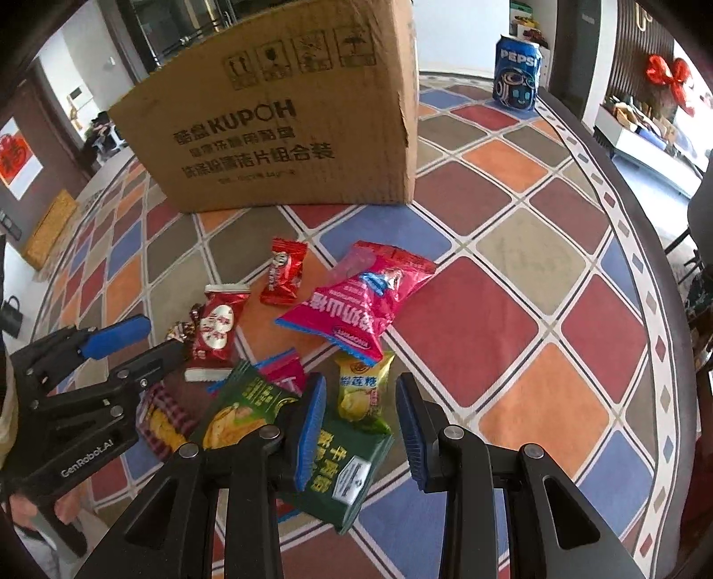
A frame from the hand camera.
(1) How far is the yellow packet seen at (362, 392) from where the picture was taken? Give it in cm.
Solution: 11.6
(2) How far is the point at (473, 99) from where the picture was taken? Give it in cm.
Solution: 27.5
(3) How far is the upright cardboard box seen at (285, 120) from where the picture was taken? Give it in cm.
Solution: 12.9
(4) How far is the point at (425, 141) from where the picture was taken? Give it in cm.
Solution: 22.6
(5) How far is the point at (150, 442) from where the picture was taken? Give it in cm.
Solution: 12.5
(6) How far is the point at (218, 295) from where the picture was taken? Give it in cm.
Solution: 15.5
